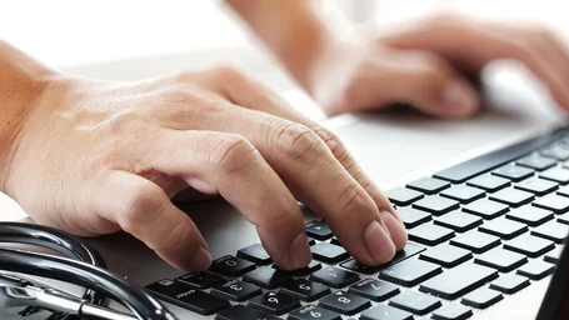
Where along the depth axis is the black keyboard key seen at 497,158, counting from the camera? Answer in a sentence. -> From where the picture was taken, the black keyboard key seen at 497,158 is about 84 cm away.
